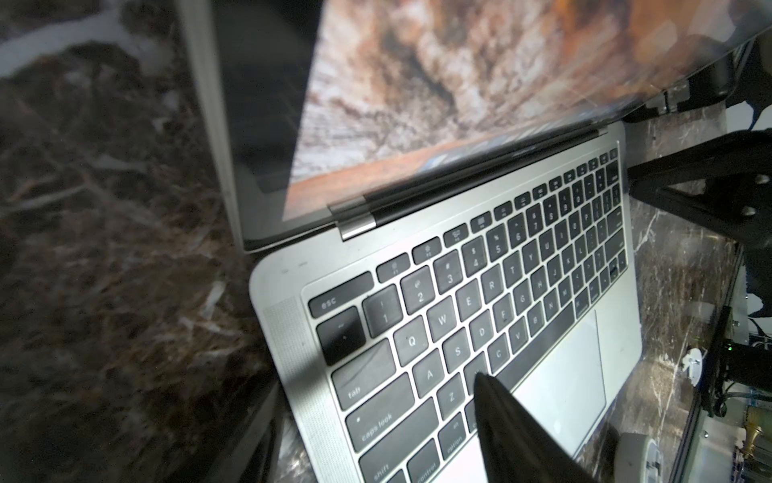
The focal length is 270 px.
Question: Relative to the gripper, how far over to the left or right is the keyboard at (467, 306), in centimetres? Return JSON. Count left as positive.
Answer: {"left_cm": -4}

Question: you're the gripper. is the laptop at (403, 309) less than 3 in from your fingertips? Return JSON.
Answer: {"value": true}

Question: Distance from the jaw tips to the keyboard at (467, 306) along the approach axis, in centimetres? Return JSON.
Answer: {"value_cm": 5}

